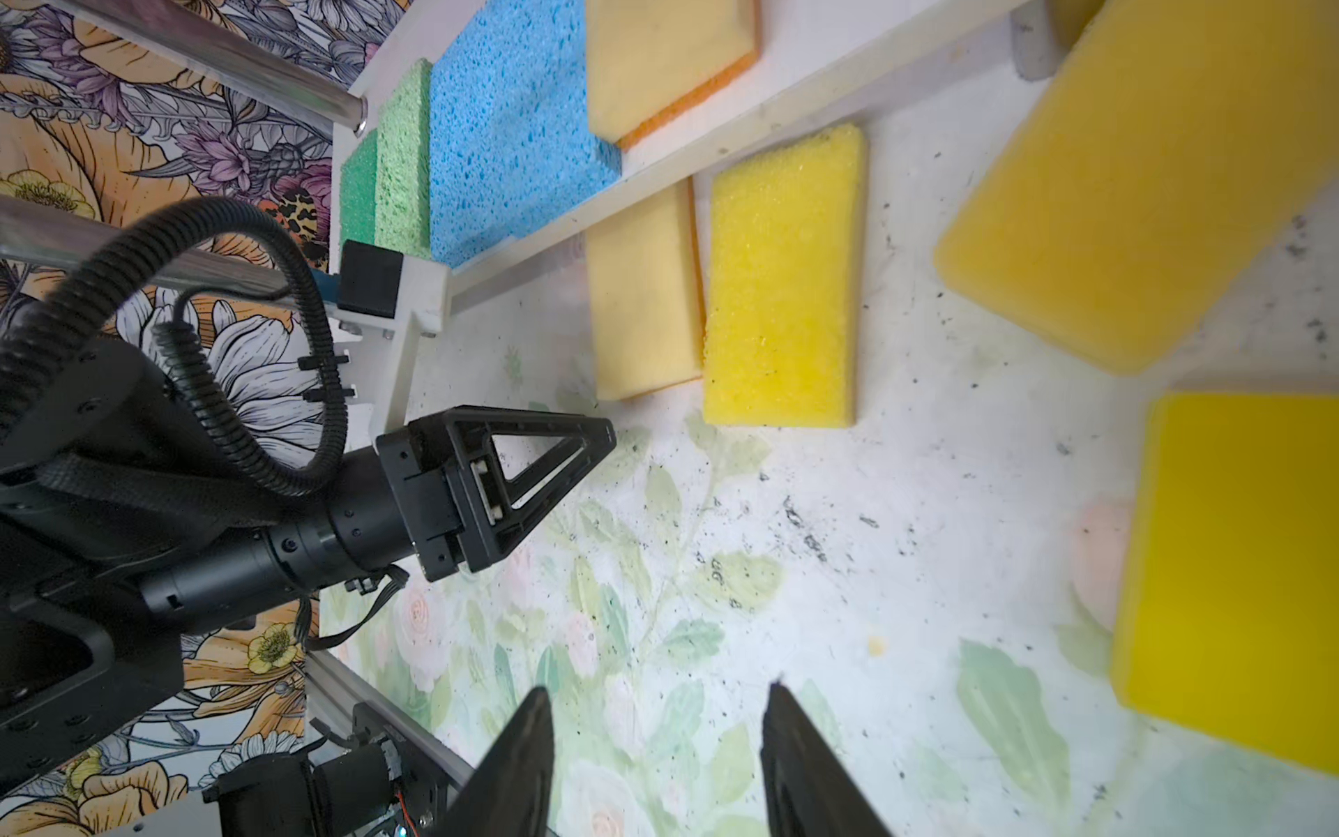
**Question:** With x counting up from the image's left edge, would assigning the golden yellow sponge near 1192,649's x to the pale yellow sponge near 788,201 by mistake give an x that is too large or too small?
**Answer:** too large

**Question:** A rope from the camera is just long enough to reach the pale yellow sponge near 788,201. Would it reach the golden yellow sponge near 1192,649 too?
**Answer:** yes

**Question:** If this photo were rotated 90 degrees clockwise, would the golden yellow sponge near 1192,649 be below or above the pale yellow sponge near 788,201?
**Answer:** below

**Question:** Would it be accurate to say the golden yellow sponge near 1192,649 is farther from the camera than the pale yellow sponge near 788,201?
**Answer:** no

